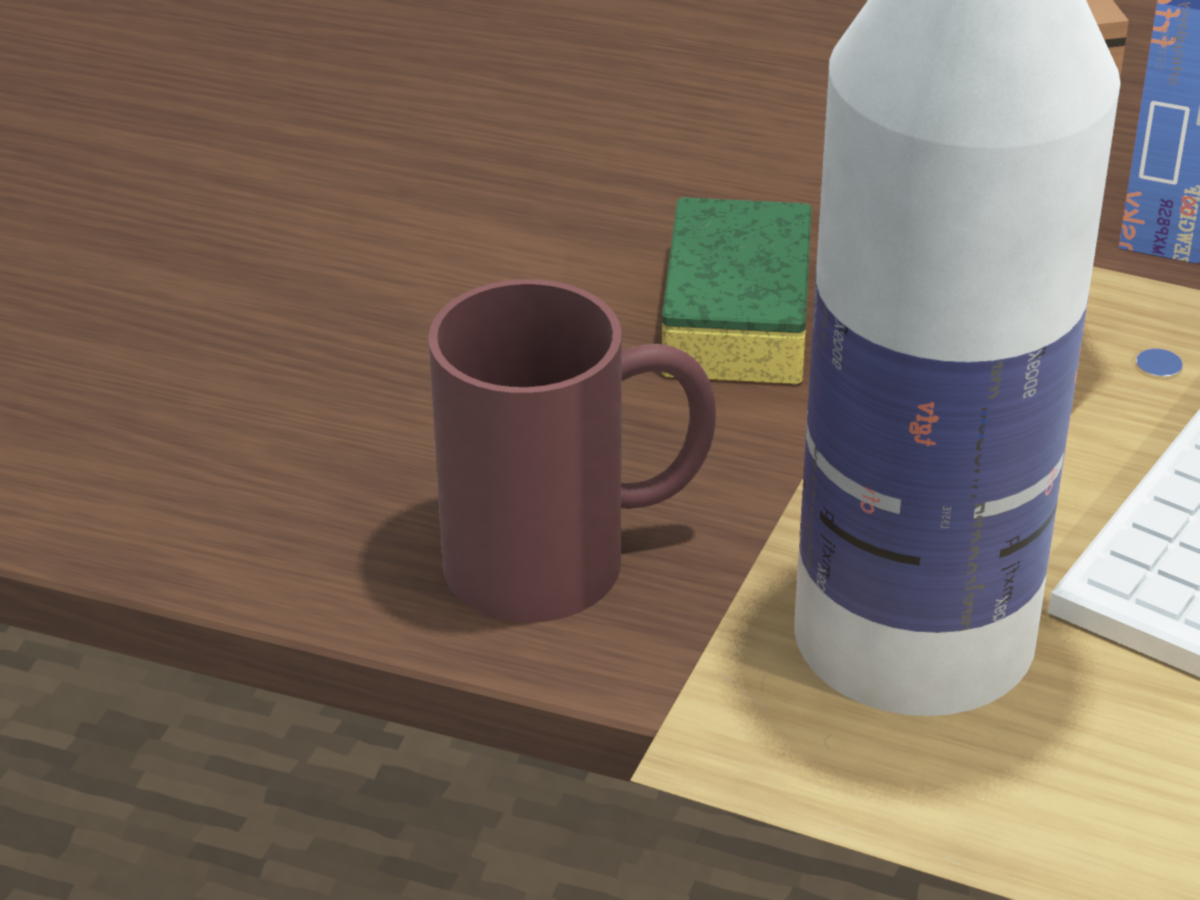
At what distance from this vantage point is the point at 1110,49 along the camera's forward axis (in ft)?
2.847

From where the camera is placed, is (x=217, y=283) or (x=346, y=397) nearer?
(x=346, y=397)

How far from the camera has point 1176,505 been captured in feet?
2.971

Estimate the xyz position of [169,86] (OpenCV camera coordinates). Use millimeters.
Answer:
(-213, -180, 1185)

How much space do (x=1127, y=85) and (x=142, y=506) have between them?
0.543 m

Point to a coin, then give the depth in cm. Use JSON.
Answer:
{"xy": [1159, 363], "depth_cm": 99.9}

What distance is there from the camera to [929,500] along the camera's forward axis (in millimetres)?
781

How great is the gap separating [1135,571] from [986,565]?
100 mm

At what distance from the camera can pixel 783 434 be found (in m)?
0.967

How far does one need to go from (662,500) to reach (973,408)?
0.173m

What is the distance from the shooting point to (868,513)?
79.4 centimetres

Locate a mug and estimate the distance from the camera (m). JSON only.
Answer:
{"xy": [542, 445], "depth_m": 0.830}

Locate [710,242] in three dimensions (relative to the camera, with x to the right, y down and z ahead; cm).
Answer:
(4.7, -8.8, 101.7)

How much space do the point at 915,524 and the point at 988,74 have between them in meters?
0.164

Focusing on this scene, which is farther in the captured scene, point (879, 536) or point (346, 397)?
point (346, 397)

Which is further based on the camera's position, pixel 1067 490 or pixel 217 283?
pixel 217 283

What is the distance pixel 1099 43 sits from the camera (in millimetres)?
715

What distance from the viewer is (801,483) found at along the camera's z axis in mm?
942

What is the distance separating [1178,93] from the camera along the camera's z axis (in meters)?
1.014
